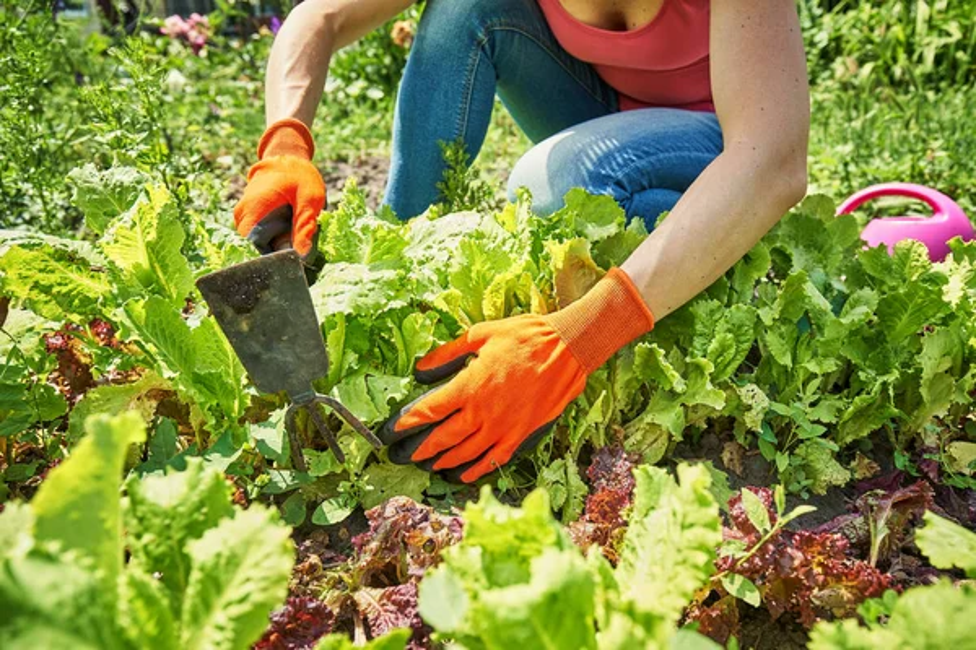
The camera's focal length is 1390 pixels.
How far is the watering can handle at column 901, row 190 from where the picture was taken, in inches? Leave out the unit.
63.7
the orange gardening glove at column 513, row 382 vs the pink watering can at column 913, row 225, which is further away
pink watering can
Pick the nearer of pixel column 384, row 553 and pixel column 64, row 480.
pixel column 64, row 480
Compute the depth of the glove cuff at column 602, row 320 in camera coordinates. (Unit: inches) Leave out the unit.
42.9
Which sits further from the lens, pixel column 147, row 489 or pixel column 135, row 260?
pixel column 135, row 260
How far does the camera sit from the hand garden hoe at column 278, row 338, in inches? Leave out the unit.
40.5
